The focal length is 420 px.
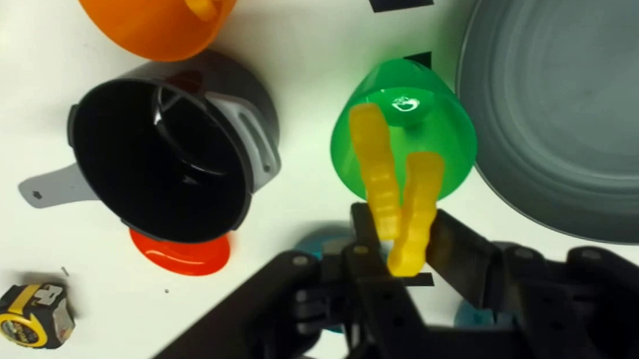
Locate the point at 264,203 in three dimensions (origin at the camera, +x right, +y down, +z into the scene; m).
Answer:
(-0.048, 0.021, 0.369)

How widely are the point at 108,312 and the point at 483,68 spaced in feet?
1.605

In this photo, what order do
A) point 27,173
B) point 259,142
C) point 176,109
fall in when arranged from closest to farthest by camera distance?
point 259,142, point 176,109, point 27,173

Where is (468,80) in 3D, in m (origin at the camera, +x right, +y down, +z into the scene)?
(0.094, -0.063, 0.266)

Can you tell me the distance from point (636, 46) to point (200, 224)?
0.293 metres

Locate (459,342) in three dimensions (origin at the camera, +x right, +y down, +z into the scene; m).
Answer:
(0.030, 0.035, 0.091)

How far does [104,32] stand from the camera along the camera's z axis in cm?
21.5

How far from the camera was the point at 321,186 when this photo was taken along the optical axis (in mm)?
349

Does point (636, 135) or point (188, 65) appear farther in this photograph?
point (636, 135)

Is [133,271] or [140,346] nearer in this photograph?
[133,271]

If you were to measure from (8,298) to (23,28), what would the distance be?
12.09 inches

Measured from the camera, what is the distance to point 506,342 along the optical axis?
0.088 m

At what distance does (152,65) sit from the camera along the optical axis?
24.8cm

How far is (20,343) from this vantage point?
0.479 meters

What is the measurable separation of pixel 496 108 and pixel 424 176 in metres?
0.154

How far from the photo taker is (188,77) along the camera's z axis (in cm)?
23.6

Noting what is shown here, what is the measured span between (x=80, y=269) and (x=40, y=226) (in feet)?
0.212

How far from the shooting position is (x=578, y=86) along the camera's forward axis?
268 millimetres

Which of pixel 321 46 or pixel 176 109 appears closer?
pixel 321 46

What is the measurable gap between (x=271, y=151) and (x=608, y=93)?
0.216m

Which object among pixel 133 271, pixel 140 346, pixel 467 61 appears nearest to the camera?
pixel 467 61

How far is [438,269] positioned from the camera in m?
0.146

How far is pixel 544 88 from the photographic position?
271 mm
